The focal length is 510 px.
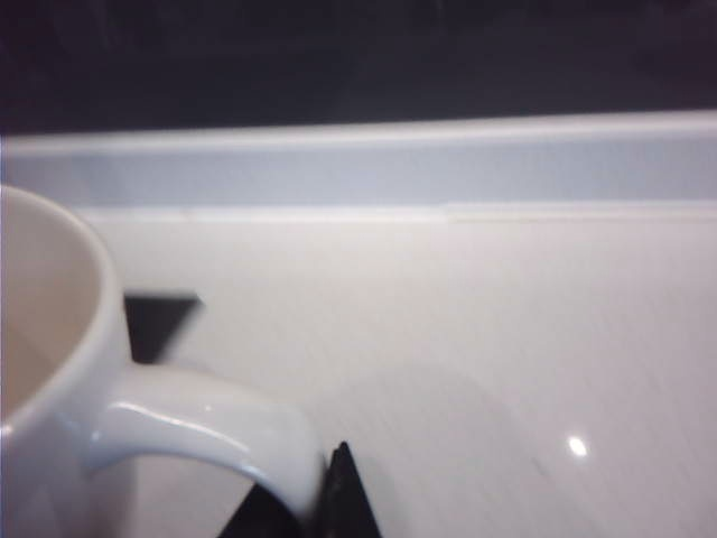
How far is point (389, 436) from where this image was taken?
0.20m

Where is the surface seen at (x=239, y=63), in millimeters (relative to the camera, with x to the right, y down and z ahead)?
(-86, -139, 350)

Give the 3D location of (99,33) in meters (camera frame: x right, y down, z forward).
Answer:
(-0.184, -0.162, 0.354)

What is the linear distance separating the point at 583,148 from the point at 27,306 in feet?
1.01

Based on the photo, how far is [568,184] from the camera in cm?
33.0

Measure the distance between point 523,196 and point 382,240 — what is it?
0.10m

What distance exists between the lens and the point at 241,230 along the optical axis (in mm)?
362

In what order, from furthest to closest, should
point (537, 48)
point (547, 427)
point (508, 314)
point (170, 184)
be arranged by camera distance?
point (170, 184) → point (537, 48) → point (508, 314) → point (547, 427)

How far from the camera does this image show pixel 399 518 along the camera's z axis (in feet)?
0.56

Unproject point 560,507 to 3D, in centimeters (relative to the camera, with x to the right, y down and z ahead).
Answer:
(6.5, 7.9, 17.0)

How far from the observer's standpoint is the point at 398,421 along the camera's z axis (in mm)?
206

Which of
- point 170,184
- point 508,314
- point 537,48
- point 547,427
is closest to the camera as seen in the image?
point 547,427

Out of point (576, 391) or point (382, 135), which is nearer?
point (576, 391)

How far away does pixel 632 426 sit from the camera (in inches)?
7.60

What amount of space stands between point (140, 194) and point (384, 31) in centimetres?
21.6

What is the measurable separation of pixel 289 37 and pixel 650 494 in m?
0.32

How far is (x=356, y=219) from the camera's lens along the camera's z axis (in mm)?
360

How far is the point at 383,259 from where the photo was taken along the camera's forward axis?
31.1 centimetres

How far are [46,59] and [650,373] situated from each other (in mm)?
431

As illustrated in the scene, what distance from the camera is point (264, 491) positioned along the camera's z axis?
0.231ft

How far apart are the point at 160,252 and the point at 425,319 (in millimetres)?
194

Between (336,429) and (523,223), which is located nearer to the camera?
(336,429)

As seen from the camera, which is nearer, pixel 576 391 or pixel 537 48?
pixel 576 391
